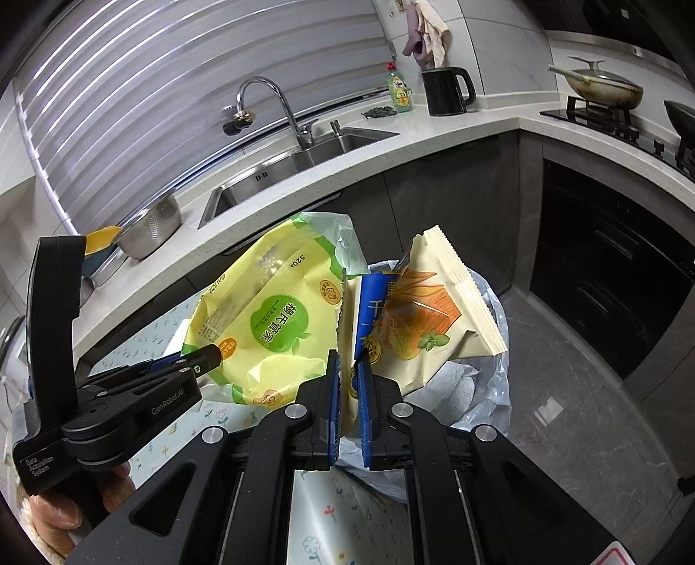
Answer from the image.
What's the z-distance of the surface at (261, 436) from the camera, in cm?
That's 6.4 cm.

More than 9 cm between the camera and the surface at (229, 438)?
no

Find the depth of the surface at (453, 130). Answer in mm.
Maybe 547 mm.

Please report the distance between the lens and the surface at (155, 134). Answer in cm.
72.0 cm, roughly.

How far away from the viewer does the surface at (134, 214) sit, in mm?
The depth is 853 mm.

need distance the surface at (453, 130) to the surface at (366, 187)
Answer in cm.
Somewhere around 27.8 cm.

